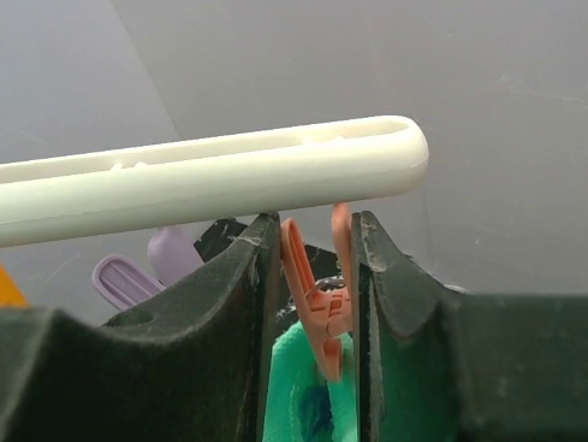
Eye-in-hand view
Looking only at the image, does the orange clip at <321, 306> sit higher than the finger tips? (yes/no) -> no
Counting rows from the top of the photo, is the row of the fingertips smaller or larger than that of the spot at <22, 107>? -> larger
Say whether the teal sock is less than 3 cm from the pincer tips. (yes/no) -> no
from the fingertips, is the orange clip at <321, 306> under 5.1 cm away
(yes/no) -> yes
